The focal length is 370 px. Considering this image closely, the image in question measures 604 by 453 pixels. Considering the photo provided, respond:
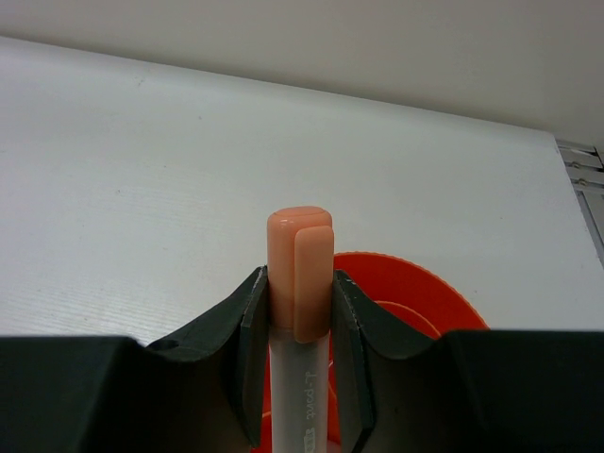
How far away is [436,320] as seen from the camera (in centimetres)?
23.6

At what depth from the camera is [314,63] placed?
467mm

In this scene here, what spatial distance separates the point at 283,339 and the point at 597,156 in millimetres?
568

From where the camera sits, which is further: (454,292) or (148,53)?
(148,53)

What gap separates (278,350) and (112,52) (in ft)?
1.707

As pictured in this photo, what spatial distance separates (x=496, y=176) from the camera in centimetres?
42.3

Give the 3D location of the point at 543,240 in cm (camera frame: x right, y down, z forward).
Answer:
(24.9, 1.5, 37.5)

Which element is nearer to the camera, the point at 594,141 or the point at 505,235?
the point at 505,235

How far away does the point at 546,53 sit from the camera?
0.414m

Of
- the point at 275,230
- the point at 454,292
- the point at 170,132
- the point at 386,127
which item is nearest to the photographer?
the point at 275,230

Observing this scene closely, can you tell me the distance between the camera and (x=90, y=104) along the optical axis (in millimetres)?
431

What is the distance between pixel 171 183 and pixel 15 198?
0.465 feet

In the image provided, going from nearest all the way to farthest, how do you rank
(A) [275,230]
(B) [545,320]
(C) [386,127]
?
(A) [275,230] → (B) [545,320] → (C) [386,127]

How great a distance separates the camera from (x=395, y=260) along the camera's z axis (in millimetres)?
232

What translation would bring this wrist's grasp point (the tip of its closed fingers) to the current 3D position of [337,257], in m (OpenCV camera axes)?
(0.024, -0.001, 0.082)

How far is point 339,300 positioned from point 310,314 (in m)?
0.019

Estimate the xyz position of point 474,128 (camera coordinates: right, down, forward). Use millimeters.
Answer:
(224, -123, 471)

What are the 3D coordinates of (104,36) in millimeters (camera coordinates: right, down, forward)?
(-253, -245, 478)

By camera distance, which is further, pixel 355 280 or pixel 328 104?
pixel 328 104

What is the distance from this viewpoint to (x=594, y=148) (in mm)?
502

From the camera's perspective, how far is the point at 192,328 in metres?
0.086

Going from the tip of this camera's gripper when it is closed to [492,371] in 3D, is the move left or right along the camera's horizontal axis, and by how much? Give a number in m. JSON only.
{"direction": "right", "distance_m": 0.017}

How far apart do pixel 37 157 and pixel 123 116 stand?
0.323ft

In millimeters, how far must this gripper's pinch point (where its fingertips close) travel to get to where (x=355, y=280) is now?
105

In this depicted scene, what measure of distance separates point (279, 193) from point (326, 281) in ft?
0.858

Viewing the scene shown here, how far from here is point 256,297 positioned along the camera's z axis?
0.357 feet

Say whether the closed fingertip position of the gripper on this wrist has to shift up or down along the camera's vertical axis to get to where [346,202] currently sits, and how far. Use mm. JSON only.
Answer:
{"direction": "up", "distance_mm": 44}
